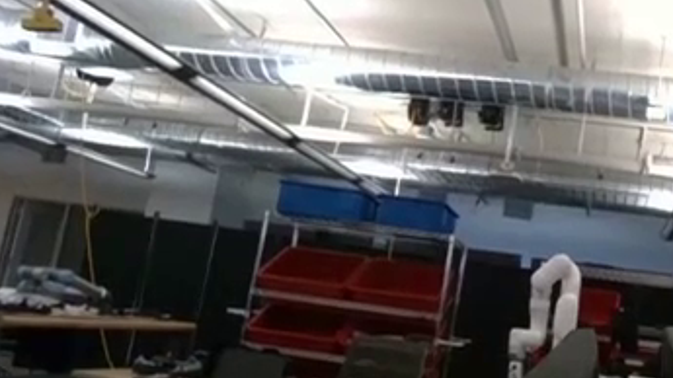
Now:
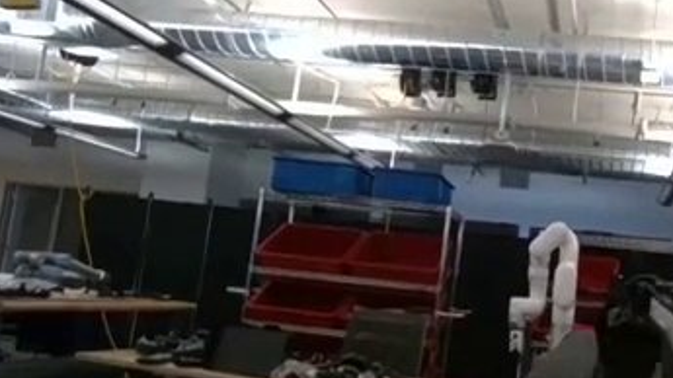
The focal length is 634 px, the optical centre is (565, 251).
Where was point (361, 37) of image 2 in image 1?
[372, 66]
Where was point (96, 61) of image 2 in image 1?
[111, 81]
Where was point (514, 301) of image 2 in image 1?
[514, 332]
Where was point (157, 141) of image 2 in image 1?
[166, 161]
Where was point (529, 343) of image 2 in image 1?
[528, 372]
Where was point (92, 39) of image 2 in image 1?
[109, 61]
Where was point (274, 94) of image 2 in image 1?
[283, 119]
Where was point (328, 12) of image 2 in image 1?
[341, 41]
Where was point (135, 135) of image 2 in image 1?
[145, 155]
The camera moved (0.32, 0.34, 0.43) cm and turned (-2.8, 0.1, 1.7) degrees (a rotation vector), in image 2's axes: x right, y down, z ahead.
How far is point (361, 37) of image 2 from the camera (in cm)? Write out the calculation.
Same point in image 1: (372, 66)
Lens distortion: small
Corrected for the turn = (372, 66) rotated by (2.8, -0.1, -1.7) degrees = (362, 38)
Disparity in x = 362 − 361 = 1 px, too small to triangulate
Estimated depth ≈ 374.4 cm
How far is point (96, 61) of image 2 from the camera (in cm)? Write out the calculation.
Same point in image 1: (111, 81)
Lens distortion: too large to triangulate
Estimated depth ≈ 461.2 cm
